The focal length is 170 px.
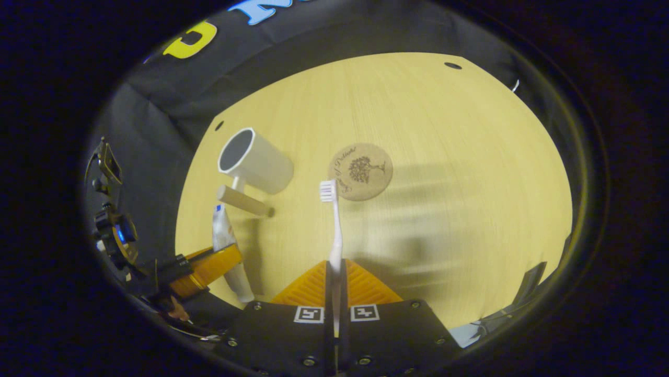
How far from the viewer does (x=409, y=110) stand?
23.7 cm

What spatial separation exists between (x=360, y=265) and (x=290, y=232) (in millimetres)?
108

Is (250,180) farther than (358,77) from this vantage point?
No

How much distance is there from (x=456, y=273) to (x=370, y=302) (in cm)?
13.9

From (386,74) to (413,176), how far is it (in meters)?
0.32

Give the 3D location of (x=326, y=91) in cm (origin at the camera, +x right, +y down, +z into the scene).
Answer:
(-1.8, -27.5, 33.4)

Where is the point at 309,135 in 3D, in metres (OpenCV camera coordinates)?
(-0.046, -0.118, 0.287)

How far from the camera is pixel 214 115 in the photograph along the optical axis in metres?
0.64

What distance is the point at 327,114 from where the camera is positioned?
0.973 ft

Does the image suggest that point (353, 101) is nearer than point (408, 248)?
No

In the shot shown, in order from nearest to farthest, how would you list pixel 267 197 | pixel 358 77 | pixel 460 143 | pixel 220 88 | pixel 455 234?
pixel 455 234, pixel 460 143, pixel 267 197, pixel 358 77, pixel 220 88

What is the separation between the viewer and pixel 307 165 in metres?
0.26

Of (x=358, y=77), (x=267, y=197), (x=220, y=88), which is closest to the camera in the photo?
(x=267, y=197)

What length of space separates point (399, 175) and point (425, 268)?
0.444 ft

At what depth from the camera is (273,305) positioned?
0.07 meters

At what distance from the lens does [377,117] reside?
0.25m

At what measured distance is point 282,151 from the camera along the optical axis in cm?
29.5

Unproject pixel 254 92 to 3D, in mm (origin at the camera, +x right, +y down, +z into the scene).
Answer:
(-363, -516, 563)

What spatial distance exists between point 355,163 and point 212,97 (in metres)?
0.84

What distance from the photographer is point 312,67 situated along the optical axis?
17.88 inches

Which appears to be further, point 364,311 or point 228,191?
point 228,191

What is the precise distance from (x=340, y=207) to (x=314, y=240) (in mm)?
61

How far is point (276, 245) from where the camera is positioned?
0.746 ft
